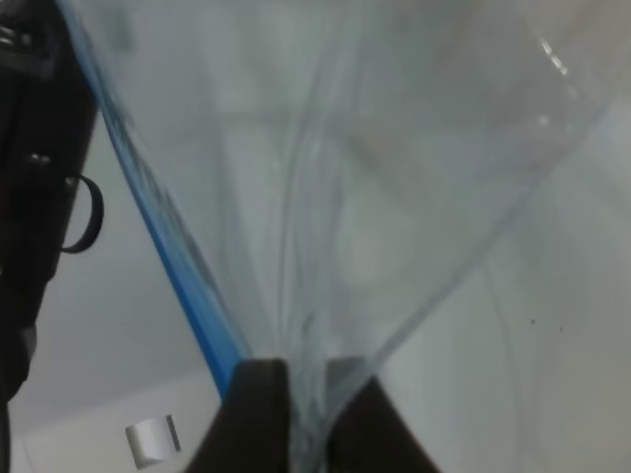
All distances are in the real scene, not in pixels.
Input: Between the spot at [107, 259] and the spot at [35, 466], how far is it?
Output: 51cm.
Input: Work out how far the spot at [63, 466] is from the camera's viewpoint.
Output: 125cm.
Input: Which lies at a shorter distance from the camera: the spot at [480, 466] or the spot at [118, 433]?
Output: The spot at [480, 466].
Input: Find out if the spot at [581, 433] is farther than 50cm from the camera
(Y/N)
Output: N.
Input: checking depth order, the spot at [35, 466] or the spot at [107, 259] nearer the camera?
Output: The spot at [107, 259].
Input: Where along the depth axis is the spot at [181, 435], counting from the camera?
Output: 126cm.
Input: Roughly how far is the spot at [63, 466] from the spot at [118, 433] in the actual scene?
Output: 8cm.
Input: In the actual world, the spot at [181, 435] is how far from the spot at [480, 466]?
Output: 84cm.
